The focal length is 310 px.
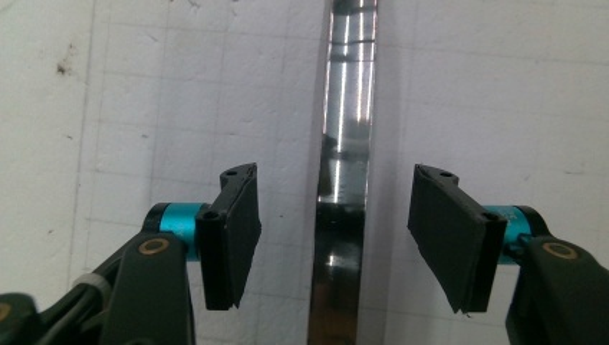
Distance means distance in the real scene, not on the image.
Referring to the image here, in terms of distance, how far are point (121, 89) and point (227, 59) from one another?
45 millimetres

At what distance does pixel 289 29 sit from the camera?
11.9cm

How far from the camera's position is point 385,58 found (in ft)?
0.38

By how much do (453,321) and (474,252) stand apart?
65 mm

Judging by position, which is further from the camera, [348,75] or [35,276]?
[35,276]

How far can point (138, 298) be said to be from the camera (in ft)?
0.17

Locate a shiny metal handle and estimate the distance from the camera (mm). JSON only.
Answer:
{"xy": [345, 144], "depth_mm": 89}

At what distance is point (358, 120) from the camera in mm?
90

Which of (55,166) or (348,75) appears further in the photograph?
(55,166)

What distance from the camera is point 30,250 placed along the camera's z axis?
0.13 meters

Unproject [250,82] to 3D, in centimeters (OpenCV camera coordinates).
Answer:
(-2.1, -3.5, 12.0)

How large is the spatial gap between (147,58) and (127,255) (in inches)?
3.57

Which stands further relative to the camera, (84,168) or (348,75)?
(84,168)

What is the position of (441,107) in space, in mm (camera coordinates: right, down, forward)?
(51, -24, 115)

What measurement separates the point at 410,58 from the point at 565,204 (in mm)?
78

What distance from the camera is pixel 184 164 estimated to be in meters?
0.12

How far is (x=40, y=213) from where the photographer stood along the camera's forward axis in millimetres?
126

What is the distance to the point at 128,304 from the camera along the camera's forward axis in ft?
0.17
